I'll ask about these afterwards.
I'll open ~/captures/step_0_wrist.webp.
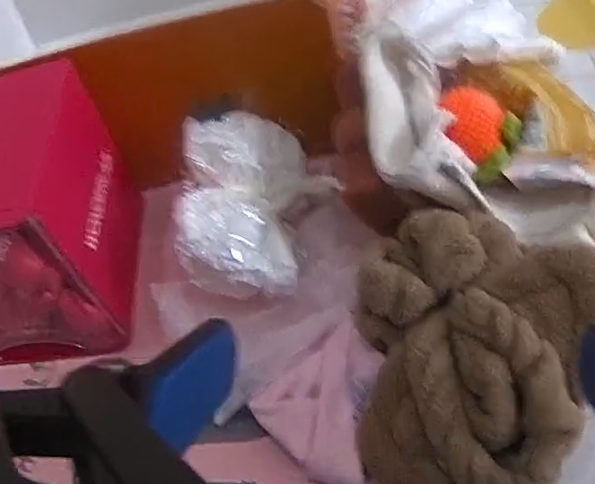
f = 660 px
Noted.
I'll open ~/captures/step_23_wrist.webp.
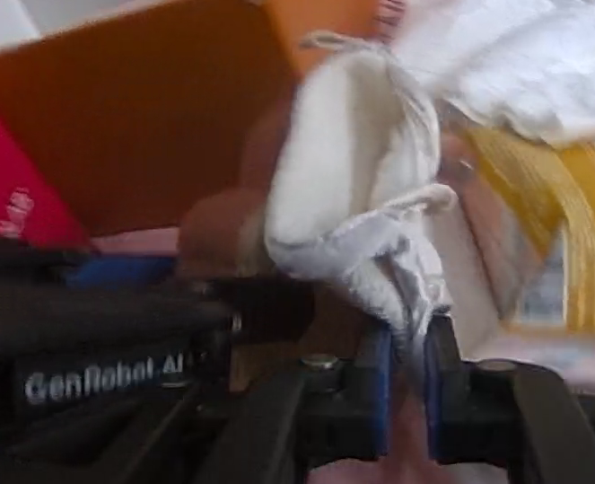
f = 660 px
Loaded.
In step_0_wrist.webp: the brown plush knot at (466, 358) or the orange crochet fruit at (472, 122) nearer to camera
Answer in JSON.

{"result": "brown plush knot"}

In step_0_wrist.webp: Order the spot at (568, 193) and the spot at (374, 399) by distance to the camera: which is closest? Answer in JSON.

{"result": "spot at (374, 399)"}

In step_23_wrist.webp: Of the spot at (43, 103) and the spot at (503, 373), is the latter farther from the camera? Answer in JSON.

{"result": false}

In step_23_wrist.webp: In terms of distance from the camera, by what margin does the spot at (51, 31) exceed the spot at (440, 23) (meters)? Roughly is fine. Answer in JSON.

{"result_m": 0.20}

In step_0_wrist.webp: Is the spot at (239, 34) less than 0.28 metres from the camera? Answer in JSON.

{"result": false}

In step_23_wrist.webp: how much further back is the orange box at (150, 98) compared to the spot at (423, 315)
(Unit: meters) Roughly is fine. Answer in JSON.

{"result_m": 0.14}

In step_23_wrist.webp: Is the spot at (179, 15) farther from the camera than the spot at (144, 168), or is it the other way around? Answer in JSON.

{"result": "spot at (144, 168)"}

